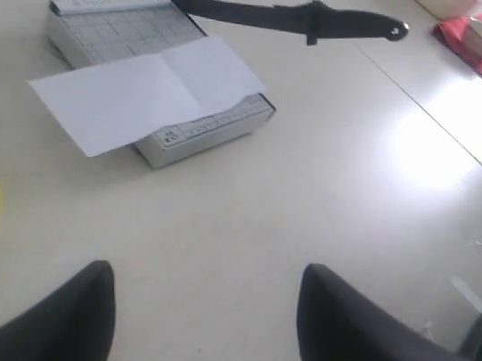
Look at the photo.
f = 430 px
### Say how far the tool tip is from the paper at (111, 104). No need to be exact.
Around 33 cm

